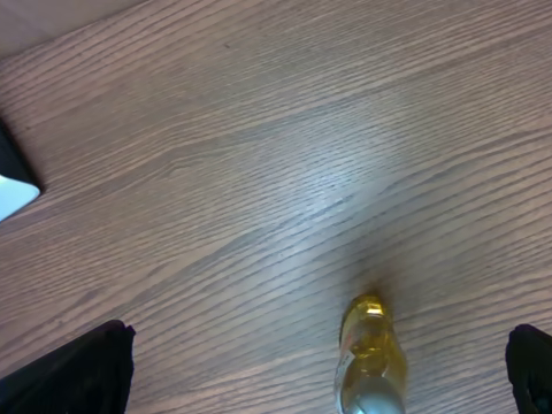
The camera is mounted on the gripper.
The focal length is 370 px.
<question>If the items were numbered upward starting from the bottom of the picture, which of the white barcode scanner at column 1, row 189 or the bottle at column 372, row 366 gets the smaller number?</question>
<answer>the bottle</answer>
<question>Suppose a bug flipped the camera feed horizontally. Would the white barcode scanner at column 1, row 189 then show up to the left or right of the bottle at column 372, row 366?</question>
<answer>right</answer>
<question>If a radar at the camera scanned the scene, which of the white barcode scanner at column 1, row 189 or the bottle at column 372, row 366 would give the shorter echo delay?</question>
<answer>the bottle</answer>
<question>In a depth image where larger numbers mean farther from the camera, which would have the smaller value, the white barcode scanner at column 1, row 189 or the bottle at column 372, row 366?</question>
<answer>the bottle</answer>
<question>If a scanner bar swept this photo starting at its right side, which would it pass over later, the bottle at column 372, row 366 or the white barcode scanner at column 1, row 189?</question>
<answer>the white barcode scanner</answer>
